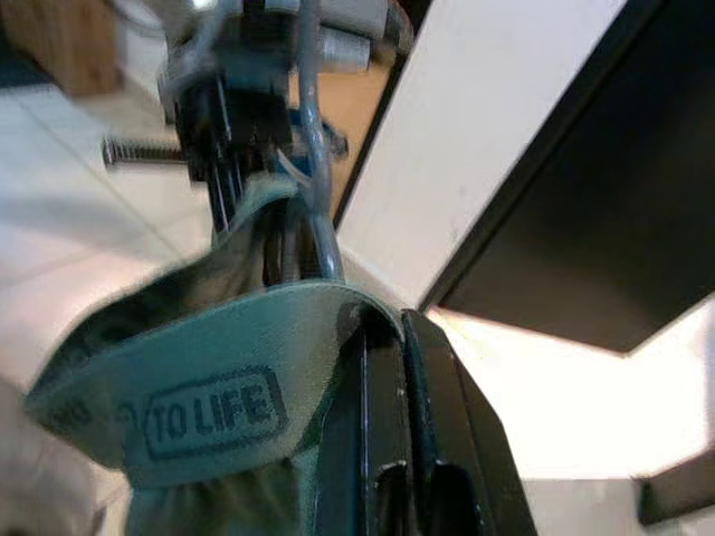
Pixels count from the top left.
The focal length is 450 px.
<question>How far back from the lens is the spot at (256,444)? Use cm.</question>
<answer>10.8 cm</answer>
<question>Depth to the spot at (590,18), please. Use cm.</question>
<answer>85.2 cm</answer>
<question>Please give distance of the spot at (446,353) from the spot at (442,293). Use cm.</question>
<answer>110.4 cm</answer>
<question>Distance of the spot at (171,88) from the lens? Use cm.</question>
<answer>21.3 cm</answer>
